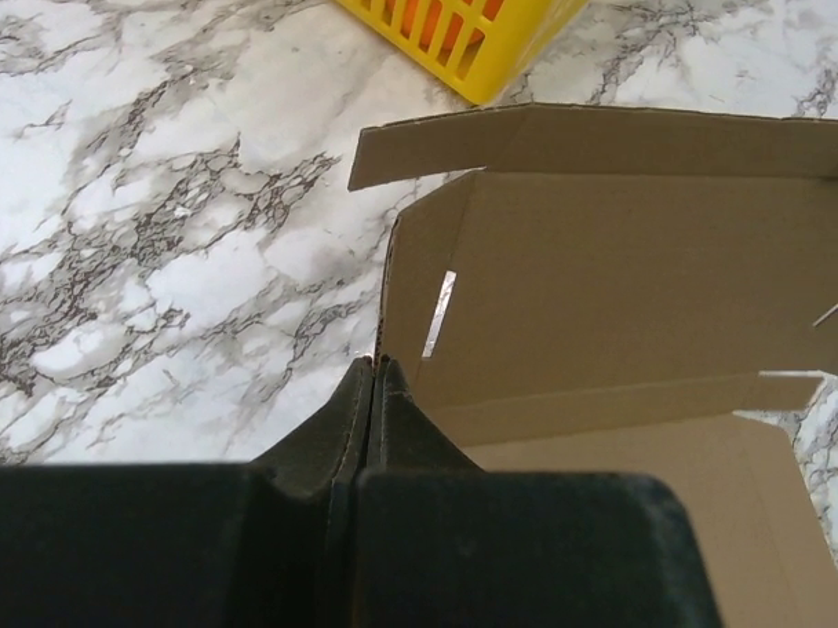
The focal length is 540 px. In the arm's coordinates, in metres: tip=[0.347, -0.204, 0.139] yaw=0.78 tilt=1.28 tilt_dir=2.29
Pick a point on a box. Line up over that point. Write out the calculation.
Box: pixel (637, 256)
Spot straight below the gripper: (340, 440)
Gap right in the image ≈ 0.106 m
Gap up in the image ≈ 0.058 m
Image right, in the arm's axes = (cos(yaw), sin(yaw)) = (cos(0.78), sin(0.78)) = (0.711, 0.703)
Image up, in the arm's axes = (-sin(yaw), cos(yaw)) = (-0.703, 0.711)
Move = gap right × image right + gap up × image up = 0.106 × (0.711, 0.703) + 0.058 × (-0.703, 0.711) = (0.035, 0.116) m
Target = tip + move = (0.347, -0.204) + (0.035, 0.116) = (0.382, -0.088) m
Length of the move = √(0.035² + 0.116²) = 0.121 m
Lined up already (within 0.02 m)? 0.121 ≥ 0.02, so no
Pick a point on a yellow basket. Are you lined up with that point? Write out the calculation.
Yellow basket: pixel (472, 22)
Spot straight below the gripper: (340, 440)
Gap right in the image ≈ 0.055 m
Gap up in the image ≈ 0.205 m
Image right, in the arm's axes = (cos(yaw), sin(yaw)) = (cos(0.78), sin(0.78)) = (0.711, 0.703)
Image up, in the arm's axes = (-sin(yaw), cos(yaw)) = (-0.703, 0.711)
Move = gap right × image right + gap up × image up = 0.055 × (0.711, 0.703) + 0.205 × (-0.703, 0.711) = (-0.105, 0.184) m
Target = tip + move = (0.347, -0.204) + (-0.105, 0.184) = (0.242, -0.020) m
Length of the move = √((-0.105)² + 0.184²) = 0.212 m
Lined up (within 0.02 m)? 0.212 ≥ 0.02, so no
